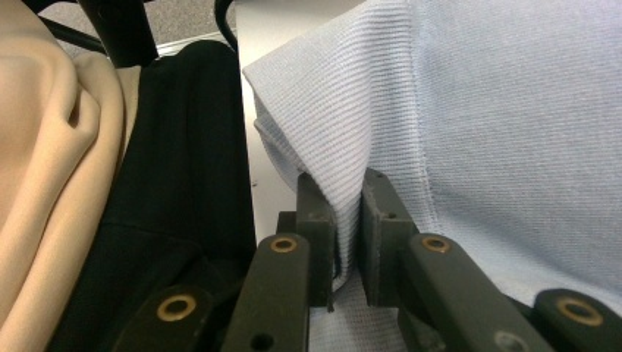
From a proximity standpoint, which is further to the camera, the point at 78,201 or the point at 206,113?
the point at 206,113

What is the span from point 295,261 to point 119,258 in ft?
0.627

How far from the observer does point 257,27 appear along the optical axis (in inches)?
8.59

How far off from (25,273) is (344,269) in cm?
18.4

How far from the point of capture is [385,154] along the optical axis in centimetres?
10.6

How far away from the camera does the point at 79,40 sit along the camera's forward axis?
43.28 inches

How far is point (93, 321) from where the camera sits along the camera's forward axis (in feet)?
0.627

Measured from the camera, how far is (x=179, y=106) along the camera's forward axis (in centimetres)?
27.0

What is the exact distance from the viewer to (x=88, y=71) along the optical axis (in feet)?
0.924

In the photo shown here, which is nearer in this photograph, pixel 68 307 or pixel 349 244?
pixel 349 244

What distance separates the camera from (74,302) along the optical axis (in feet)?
0.617

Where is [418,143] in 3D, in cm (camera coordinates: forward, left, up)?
(10.4, -3.5, 1.0)

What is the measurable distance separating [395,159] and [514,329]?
0.215 feet

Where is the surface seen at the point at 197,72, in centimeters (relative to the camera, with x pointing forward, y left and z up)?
(29.6, 10.5, 9.5)

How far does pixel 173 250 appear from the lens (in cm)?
22.7

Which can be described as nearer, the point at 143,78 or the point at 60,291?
the point at 60,291

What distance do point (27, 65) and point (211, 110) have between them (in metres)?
0.124

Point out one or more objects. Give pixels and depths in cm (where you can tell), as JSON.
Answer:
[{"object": "pale blue knit garment", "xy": [499, 125], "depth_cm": 9.8}, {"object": "white table", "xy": [269, 44]}, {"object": "cream sleeve", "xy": [43, 160], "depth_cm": 18.7}]
